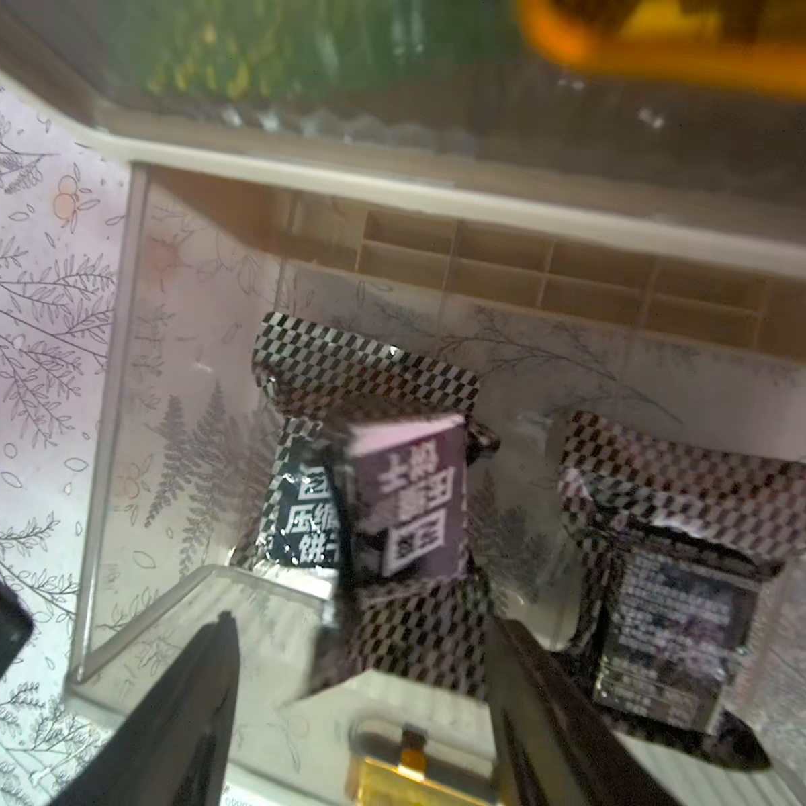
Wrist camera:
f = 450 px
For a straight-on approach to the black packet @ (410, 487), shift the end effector twelve millimetres to the right and eighteen millimetres up.
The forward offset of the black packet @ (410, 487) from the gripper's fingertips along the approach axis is thirty millimetres.
